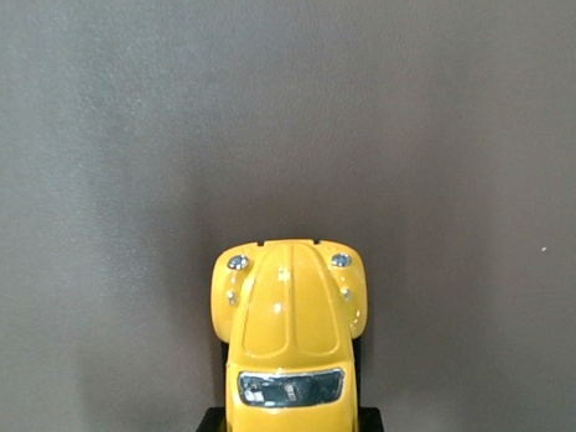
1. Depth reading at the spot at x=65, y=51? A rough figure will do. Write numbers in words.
one hundred forty-six millimetres
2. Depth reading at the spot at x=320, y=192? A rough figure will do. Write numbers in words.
one hundred fifty-eight millimetres
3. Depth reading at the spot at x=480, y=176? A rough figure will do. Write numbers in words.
one hundred sixty-five millimetres
